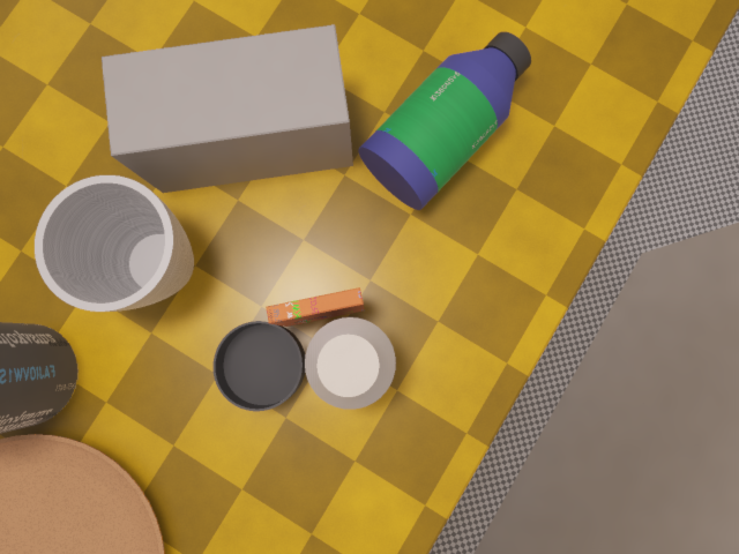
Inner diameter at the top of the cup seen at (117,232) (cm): 6.5
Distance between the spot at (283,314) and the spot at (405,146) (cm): 12.3
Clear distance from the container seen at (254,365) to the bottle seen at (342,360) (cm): 0.7
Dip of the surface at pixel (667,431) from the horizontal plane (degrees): 90
